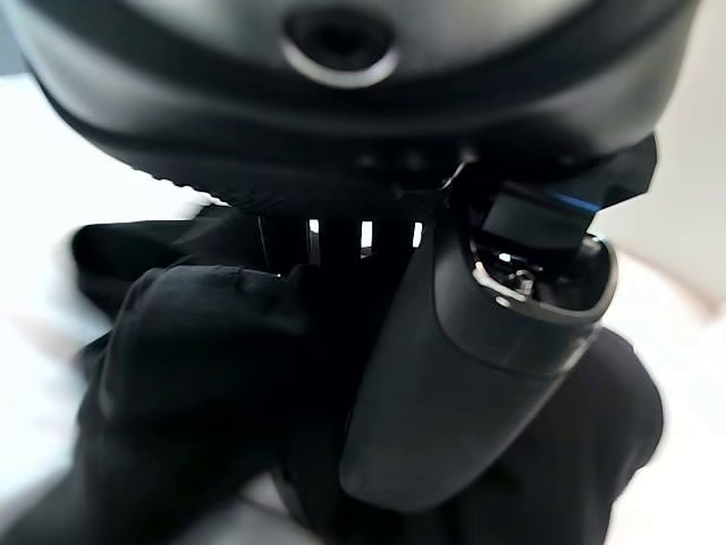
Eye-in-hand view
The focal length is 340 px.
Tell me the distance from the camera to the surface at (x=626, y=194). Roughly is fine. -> 0.06m.
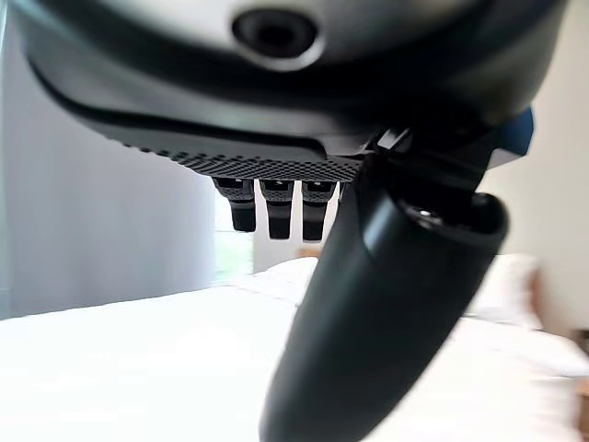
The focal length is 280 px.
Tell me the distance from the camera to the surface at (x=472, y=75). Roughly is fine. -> 0.05m.
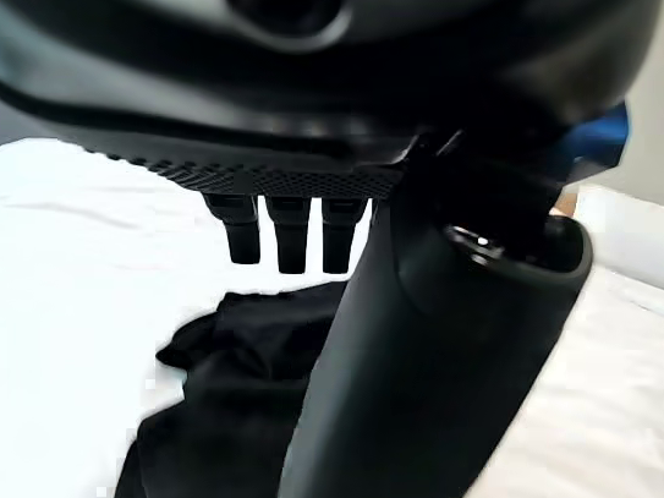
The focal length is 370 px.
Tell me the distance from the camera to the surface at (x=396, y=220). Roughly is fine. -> 0.07m.
